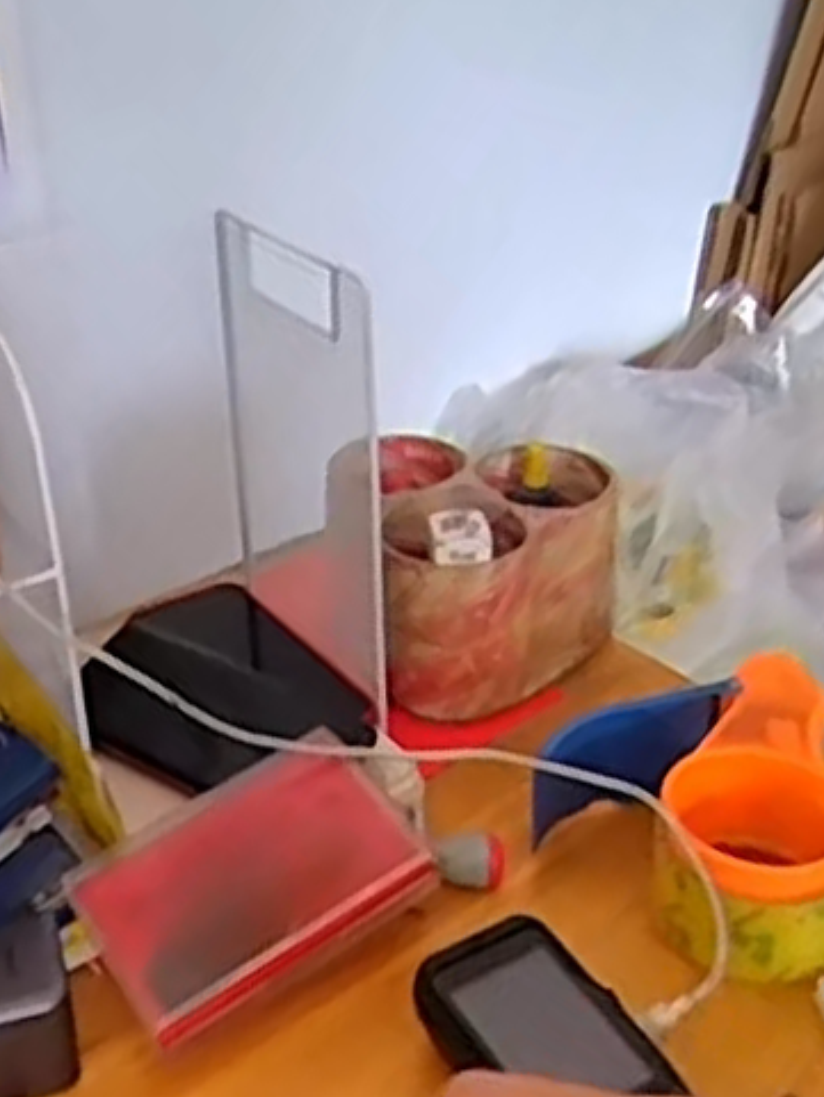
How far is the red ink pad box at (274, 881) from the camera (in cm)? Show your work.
Edge pixels: (111, 977), (392, 799)
Real size ≈ 14.2 cm
Size in pixels = √((392 − 111)² + (977 − 799)²) = 333 px
Focal length ≈ 1430 px
Distance from the camera = focal length × real size / size in pixels = 1430 × 14.2 / 333 = 61.0 cm
